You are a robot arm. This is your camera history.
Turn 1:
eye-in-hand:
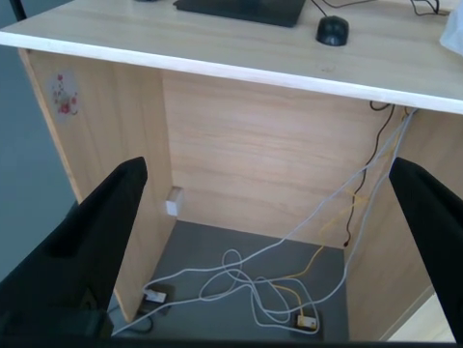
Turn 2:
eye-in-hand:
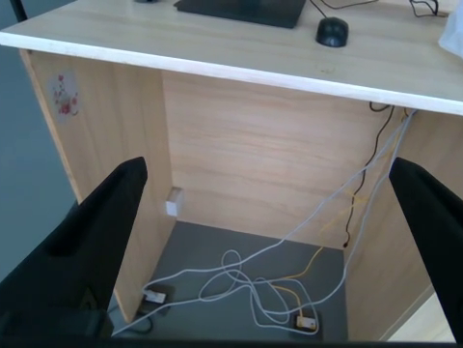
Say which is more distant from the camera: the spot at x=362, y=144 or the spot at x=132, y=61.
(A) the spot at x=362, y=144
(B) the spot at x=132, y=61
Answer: A
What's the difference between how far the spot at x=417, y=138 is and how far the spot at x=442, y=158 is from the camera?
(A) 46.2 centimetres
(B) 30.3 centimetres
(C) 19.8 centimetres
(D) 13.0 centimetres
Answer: D
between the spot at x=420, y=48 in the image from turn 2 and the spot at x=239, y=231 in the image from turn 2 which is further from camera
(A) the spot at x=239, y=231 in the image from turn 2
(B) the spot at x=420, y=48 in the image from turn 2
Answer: A
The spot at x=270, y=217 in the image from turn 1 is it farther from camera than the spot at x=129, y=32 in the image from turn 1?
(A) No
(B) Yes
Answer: B
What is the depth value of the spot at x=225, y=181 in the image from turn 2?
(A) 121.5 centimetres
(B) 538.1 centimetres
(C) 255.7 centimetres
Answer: A
